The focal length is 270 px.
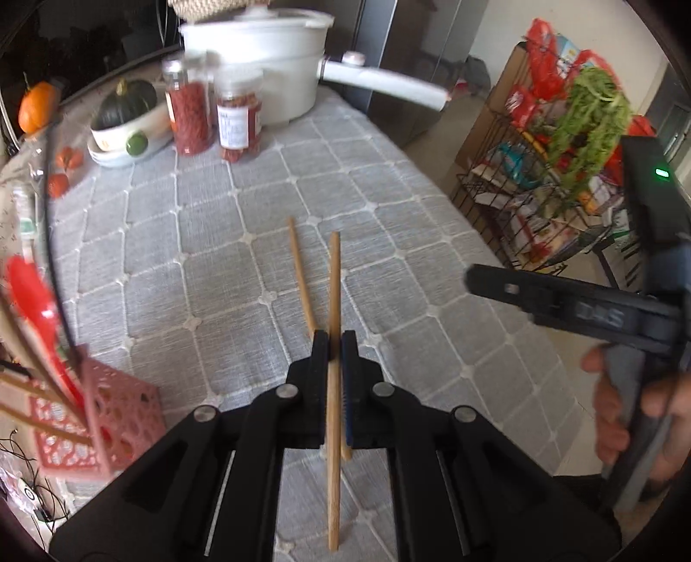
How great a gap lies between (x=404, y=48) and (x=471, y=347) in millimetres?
587

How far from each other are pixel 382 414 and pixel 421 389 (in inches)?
6.24

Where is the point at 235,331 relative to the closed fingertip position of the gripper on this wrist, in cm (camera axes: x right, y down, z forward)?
(-8.2, 1.5, 7.9)

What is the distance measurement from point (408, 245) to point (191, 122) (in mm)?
311

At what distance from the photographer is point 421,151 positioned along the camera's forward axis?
0.935 metres

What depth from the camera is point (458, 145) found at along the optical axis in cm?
105.8

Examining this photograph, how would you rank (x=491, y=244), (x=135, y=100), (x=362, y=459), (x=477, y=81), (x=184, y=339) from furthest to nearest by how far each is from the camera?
(x=477, y=81) > (x=491, y=244) > (x=135, y=100) > (x=184, y=339) > (x=362, y=459)

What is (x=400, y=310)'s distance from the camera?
0.242 m

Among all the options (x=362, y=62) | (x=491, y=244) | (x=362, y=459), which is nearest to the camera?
(x=362, y=459)

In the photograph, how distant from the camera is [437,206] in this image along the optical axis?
322mm

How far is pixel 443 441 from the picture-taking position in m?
0.060

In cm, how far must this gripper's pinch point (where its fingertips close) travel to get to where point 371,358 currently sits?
9.8

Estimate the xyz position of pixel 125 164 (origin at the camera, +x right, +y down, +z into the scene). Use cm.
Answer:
(-30.1, -15.5, 27.3)

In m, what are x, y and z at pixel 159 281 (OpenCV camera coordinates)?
(-0.168, 0.009, 0.217)

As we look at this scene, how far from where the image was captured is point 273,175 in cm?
30.6

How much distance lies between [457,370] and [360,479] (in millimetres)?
129

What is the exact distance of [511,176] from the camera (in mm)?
397

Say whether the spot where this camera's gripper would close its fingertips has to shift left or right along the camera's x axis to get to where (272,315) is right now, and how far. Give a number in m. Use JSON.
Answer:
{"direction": "left", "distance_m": 0.052}

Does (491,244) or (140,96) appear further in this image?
(491,244)

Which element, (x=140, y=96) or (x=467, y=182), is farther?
(x=467, y=182)

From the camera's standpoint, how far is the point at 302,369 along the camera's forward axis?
0.300 feet

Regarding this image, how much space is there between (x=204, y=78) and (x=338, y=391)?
0.354m

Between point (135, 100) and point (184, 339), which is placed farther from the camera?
point (135, 100)

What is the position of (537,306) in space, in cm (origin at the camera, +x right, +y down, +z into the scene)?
(8.5, 1.4, 8.6)

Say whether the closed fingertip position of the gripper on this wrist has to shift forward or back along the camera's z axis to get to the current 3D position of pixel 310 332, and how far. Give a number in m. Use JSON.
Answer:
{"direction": "forward", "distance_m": 0.086}

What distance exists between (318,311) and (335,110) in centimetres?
36.6

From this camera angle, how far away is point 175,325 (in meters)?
0.201
